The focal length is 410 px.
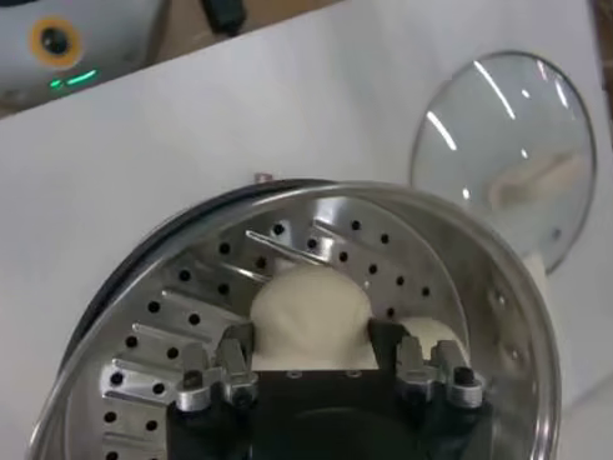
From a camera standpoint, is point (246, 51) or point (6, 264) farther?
point (246, 51)

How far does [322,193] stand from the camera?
0.200m

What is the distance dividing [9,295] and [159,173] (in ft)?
0.529

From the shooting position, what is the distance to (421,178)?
1.534ft

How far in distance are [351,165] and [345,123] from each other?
0.145ft

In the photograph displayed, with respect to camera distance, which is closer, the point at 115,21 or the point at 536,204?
the point at 536,204

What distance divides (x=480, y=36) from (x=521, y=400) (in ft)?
1.311

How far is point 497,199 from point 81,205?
442mm

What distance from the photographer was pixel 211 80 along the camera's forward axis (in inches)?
15.01

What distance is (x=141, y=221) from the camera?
36.8 centimetres

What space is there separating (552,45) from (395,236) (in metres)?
0.413

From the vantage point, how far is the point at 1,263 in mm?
331

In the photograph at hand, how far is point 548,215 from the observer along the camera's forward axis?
1.780ft

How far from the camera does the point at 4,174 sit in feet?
1.074

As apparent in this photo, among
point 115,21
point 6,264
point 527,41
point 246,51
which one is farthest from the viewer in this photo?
point 115,21

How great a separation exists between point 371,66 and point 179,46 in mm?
647

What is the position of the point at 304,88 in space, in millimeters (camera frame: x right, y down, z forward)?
(-3, -141, 413)

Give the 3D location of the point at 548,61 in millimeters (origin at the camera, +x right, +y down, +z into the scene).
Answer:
(301, -208, 519)

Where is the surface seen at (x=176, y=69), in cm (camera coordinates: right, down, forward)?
(-11.7, -14.5, 36.9)

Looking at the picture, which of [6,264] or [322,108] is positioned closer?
[6,264]

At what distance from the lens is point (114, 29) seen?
771 mm

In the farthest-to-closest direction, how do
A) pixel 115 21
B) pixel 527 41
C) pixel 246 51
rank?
pixel 115 21 > pixel 527 41 > pixel 246 51

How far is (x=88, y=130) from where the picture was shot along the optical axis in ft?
1.140
